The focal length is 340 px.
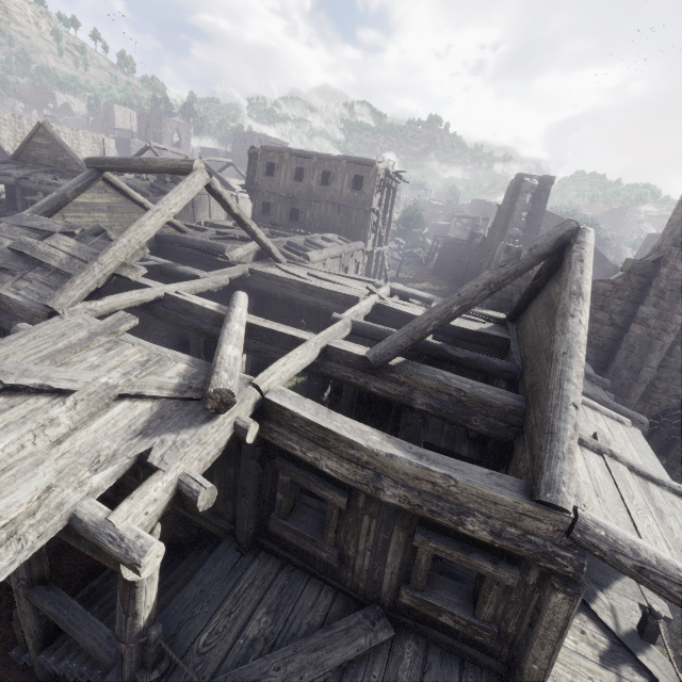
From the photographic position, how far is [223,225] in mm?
17828

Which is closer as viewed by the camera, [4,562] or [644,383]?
[4,562]

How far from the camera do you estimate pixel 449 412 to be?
6.73 metres

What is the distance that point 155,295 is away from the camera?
8.72 metres

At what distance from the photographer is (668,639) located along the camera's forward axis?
821 centimetres

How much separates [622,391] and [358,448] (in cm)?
1283

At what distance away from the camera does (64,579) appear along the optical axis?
24.8 ft

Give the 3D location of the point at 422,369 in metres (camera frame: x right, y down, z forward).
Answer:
(1.68, 0.58, 7.03)

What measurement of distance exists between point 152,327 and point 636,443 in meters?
16.8

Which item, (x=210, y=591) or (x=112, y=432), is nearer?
(x=112, y=432)

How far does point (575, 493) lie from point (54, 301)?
31.0ft

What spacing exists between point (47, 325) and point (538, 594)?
9034 mm

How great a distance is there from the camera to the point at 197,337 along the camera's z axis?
14.7 meters

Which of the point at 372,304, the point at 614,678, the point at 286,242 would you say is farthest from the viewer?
the point at 286,242

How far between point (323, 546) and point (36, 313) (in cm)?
720

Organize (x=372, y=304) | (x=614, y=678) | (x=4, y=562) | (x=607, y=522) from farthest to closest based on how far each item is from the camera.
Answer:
(x=372, y=304), (x=614, y=678), (x=607, y=522), (x=4, y=562)

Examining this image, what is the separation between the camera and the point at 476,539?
450cm

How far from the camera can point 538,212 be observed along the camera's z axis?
2059cm

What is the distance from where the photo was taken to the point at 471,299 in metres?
6.65

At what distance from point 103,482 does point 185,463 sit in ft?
2.88

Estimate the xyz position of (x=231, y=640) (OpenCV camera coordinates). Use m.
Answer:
(-1.60, 4.39, 4.99)

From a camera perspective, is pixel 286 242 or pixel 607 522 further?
pixel 286 242

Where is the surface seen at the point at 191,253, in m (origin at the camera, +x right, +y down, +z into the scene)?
(-5.80, -3.41, 13.22)
